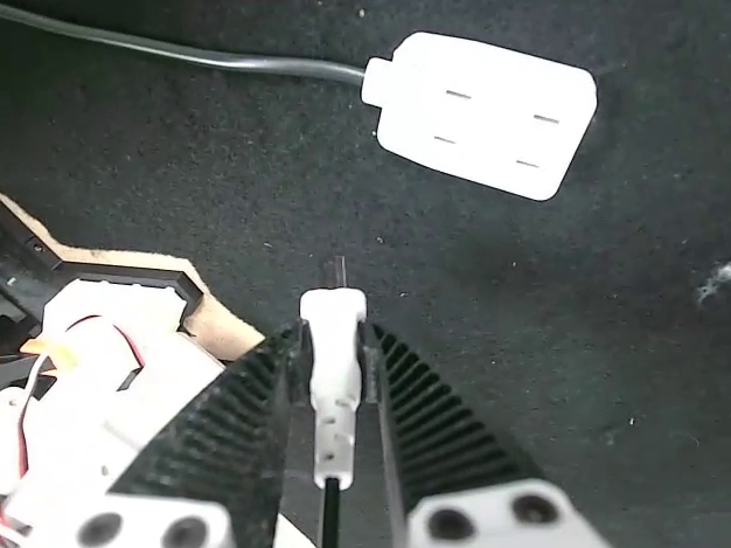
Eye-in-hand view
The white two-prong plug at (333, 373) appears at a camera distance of 129 millimeters.
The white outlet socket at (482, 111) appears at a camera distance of 136 millimeters.
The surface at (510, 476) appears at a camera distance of 85 millimeters.
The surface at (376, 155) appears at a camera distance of 164 millimeters.
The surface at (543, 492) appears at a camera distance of 80 millimeters.
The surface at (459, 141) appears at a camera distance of 142 millimeters.
